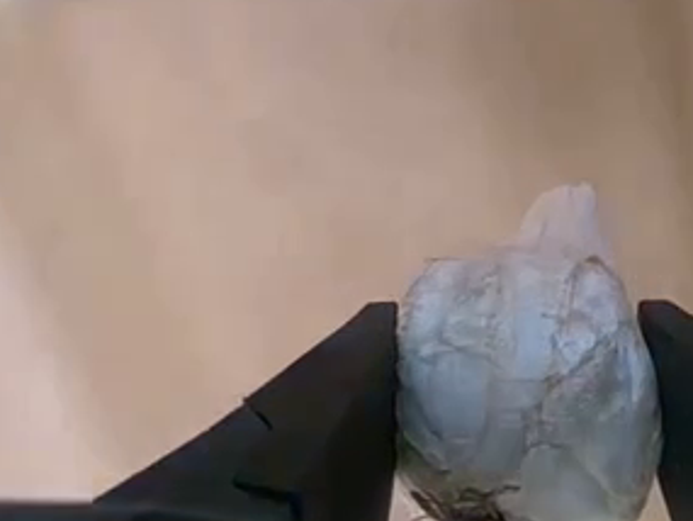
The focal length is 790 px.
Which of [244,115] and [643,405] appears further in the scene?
[244,115]

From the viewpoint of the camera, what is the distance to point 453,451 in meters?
0.091

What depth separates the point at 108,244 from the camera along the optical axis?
0.230m

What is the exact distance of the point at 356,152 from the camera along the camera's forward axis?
203 millimetres

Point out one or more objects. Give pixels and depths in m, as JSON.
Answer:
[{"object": "whitish garlic bulb", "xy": [531, 388], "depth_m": 0.089}]

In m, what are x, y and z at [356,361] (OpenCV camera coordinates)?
(0.001, 0.011, 0.086)

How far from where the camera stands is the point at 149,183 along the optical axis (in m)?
0.220

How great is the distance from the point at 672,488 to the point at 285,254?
0.463ft

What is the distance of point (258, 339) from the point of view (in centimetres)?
23.2

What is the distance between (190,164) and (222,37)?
35 millimetres

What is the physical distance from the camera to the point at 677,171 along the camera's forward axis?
186 mm

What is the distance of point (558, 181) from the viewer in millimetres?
194

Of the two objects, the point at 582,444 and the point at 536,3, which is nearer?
the point at 582,444

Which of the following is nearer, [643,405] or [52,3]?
[643,405]

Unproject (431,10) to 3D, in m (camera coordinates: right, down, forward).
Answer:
(0.020, -0.060, 0.184)

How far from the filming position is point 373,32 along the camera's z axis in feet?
0.622
